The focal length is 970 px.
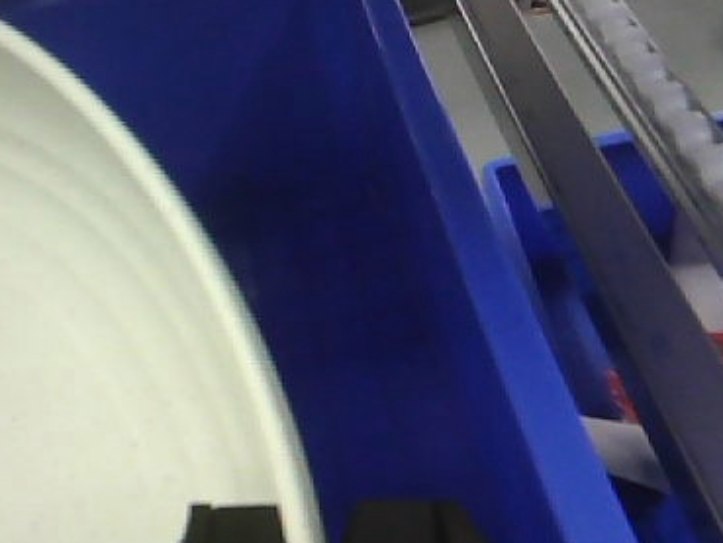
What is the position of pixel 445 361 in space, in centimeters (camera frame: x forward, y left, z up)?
(50.7, -4.4, -4.7)

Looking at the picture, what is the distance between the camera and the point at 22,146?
0.14m

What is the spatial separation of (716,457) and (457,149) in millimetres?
186

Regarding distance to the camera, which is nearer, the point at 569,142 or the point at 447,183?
the point at 447,183

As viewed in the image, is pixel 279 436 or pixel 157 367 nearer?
pixel 279 436

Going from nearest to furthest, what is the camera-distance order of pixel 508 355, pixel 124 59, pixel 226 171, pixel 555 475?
1. pixel 555 475
2. pixel 508 355
3. pixel 124 59
4. pixel 226 171

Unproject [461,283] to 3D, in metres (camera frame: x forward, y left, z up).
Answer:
(0.342, -0.035, -0.004)

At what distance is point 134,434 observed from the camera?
0.15 m

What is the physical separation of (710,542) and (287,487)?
377mm

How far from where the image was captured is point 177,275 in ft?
0.43

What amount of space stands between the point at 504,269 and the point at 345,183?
0.33 meters

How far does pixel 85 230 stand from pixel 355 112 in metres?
0.49

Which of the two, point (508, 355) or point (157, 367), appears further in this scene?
point (508, 355)

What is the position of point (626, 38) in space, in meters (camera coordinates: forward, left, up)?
(0.729, -0.194, 0.171)

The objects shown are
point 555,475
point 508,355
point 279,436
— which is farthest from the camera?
point 508,355

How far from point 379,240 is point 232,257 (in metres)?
0.09

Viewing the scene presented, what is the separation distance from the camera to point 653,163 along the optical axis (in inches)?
26.09

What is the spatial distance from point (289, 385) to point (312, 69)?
0.654ft

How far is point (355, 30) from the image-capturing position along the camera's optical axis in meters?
0.57

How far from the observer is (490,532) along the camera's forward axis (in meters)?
0.42

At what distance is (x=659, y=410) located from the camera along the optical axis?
0.46 meters

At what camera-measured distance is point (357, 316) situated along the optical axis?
558 millimetres

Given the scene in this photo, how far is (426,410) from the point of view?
498mm
